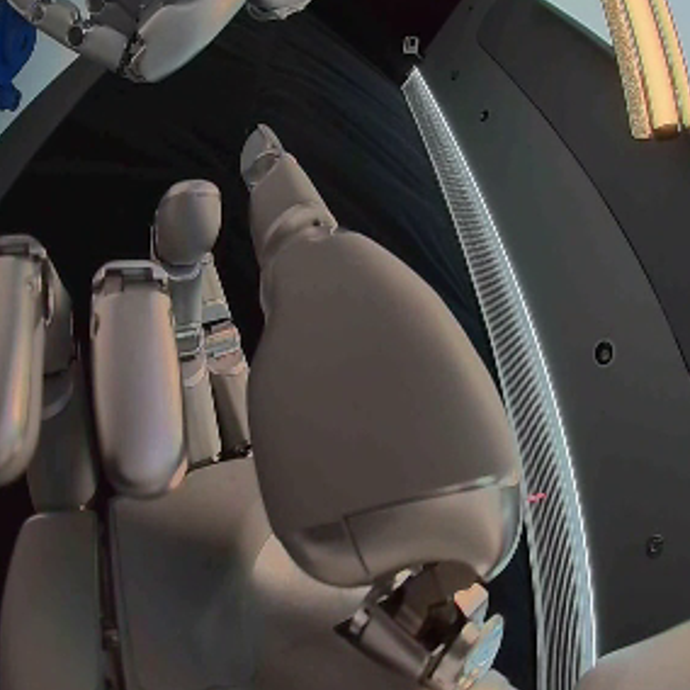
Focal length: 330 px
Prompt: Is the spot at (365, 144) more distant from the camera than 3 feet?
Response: Yes.

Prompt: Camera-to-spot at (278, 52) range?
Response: Approximately 4.7 feet.

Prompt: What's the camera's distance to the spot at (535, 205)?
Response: 5.3 feet from the camera.

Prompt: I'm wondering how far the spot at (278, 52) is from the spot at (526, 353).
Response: Best guess: 6.0 feet.

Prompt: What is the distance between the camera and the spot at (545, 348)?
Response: Somewhere near 4.9 feet.

